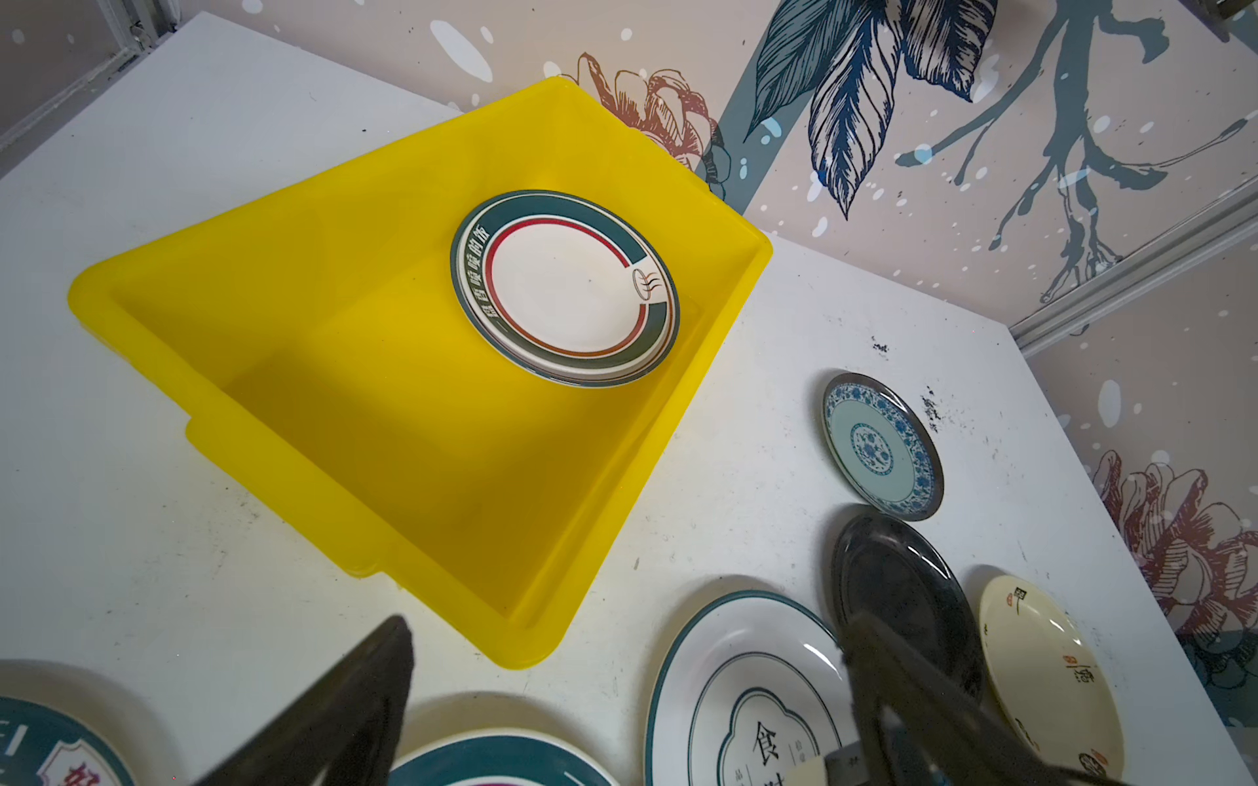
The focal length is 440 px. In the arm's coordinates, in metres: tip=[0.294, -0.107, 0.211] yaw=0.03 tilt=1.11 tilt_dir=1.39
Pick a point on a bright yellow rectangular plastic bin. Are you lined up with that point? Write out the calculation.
Bright yellow rectangular plastic bin: pixel (456, 473)
Where the gripper would land, going straight down: (522, 669)
Gap right in the picture: about -0.040 m
Gap up in the picture: about 0.108 m
Picture right, in the arm's axes = (cos(yaw), sin(yaw)) = (cos(0.03), sin(0.03)) = (1.000, 0.030)
Picture up, in the arm's axes = (-sin(yaw), cos(yaw)) = (-0.030, 1.000)
Move = gap right * picture right + gap up * picture up = -0.040 * (1.000, 0.030) + 0.108 * (-0.030, 1.000) = (-0.043, 0.107) m
Goal = tip + move = (0.294, -0.107) + (-0.043, 0.107) = (0.251, 0.000) m
Distance to move = sqrt((-0.043)^2 + 0.107^2) = 0.115 m
Lined up (within 0.02 m)? 0.115 >= 0.02, so no
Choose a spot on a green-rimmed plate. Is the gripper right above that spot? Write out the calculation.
Green-rimmed plate: pixel (565, 290)
Where the gripper would land, going straight down: (522, 669)
Gap right in the picture: about 0.016 m
Gap up in the picture: about 0.269 m
Picture right, in the arm's axes = (cos(yaw), sin(yaw)) = (cos(0.03), sin(0.03)) = (1.000, 0.030)
Picture up, in the arm's axes = (-sin(yaw), cos(yaw)) = (-0.030, 1.000)
Move = gap right * picture right + gap up * picture up = 0.016 * (1.000, 0.030) + 0.269 * (-0.030, 1.000) = (0.008, 0.269) m
Goal = tip + move = (0.294, -0.107) + (0.008, 0.269) = (0.302, 0.162) m
Distance to move = sqrt(0.008^2 + 0.269^2) = 0.269 m
Lined up (within 0.02 m)? 0.269 >= 0.02, so no
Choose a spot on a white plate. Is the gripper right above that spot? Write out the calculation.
White plate: pixel (753, 694)
Where the gripper would land, going straight down: (522, 669)
Gap right in the picture: about 0.172 m
Gap up in the picture: about -0.004 m
Picture right, in the arm's axes = (cos(yaw), sin(yaw)) = (cos(0.03), sin(0.03)) = (1.000, 0.030)
Picture up, in the arm's axes = (-sin(yaw), cos(yaw)) = (-0.030, 1.000)
Move = gap right * picture right + gap up * picture up = 0.172 * (1.000, 0.030) + (-0.004) * (-0.030, 1.000) = (0.172, 0.001) m
Goal = tip + move = (0.294, -0.107) + (0.172, 0.001) = (0.466, -0.106) m
Distance to move = sqrt(0.172^2 + 0.001^2) = 0.172 m
Lined up (within 0.02 m)? 0.172 >= 0.02, so no
